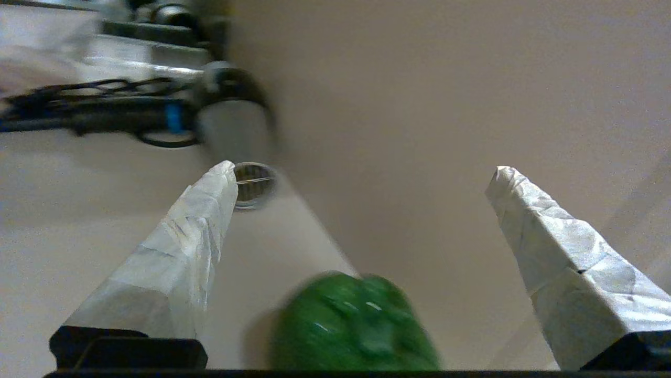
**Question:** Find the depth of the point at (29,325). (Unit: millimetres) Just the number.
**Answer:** 207

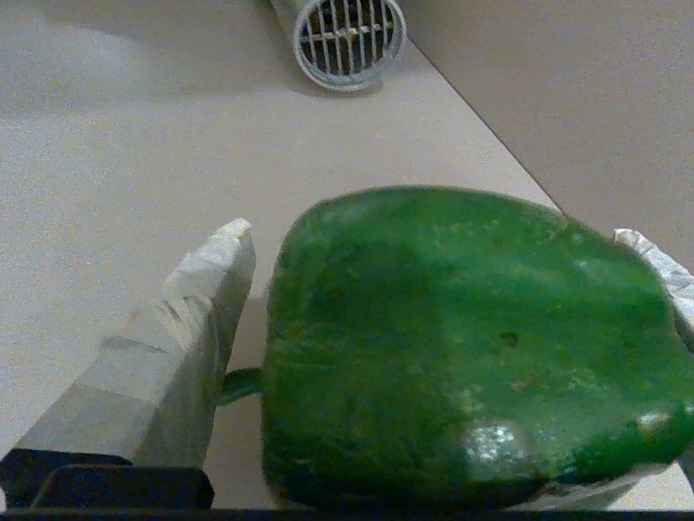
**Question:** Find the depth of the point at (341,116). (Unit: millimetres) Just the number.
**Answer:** 242

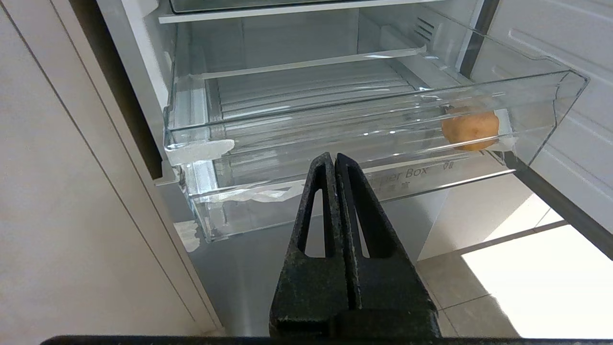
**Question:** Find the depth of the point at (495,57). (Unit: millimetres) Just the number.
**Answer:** 399

